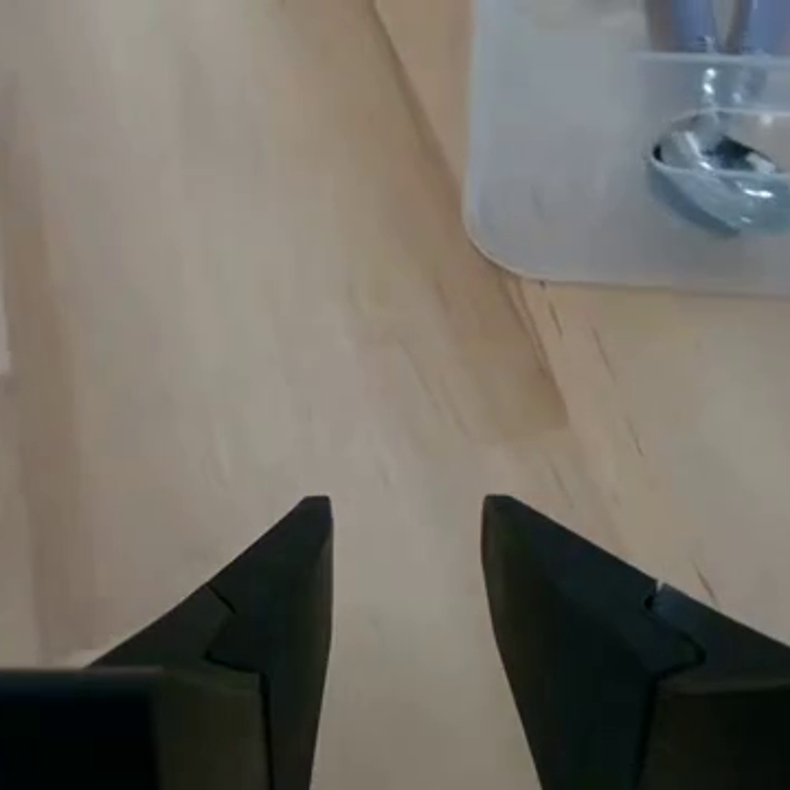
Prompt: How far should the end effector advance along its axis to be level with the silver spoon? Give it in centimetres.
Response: 9.4 cm.

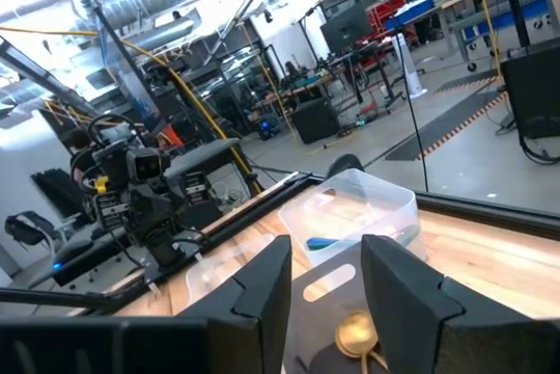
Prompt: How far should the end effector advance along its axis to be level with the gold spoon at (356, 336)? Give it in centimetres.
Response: 15.6 cm.

